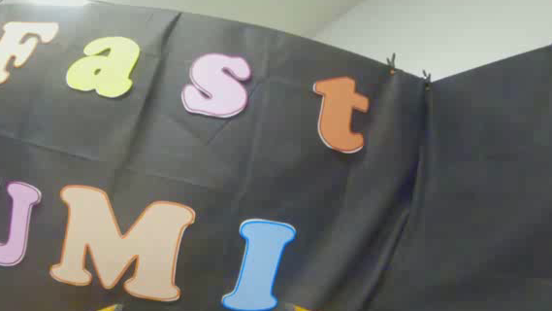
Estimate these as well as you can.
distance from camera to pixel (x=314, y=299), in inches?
31.7
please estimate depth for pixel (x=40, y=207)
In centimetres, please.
64.5
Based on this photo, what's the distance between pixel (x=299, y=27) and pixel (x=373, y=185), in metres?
1.856
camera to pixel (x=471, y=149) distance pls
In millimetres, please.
805
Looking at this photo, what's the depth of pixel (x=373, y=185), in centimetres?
91.5
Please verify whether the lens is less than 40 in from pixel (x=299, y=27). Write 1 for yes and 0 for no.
0
